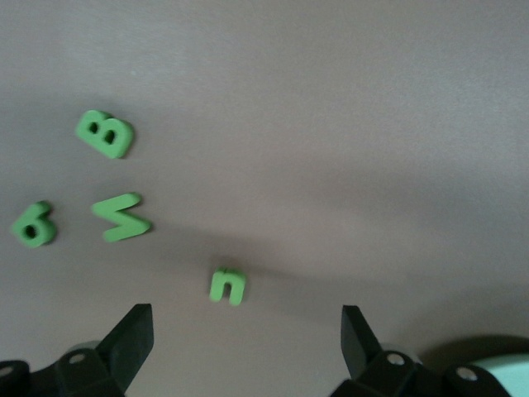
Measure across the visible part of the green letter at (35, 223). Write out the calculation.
Physical size ≈ 2.6 cm
Endpoints: (24, 212), (51, 239)
Apparent size = sqrt((51 - 24)^2 + (239 - 212)^2) = 38 px
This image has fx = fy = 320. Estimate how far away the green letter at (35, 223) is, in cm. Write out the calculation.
Distance from the camera = focal length * physical size / apparent size = 320 * 2.6 / 38 = 21.9 cm
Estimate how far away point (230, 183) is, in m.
0.219
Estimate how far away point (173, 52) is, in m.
0.200
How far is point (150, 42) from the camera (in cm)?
20.0
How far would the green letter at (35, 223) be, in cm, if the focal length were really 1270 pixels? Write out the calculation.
Distance from the camera = focal length * physical size / apparent size = 1270 * 2.6 / 38 = 86.9 cm
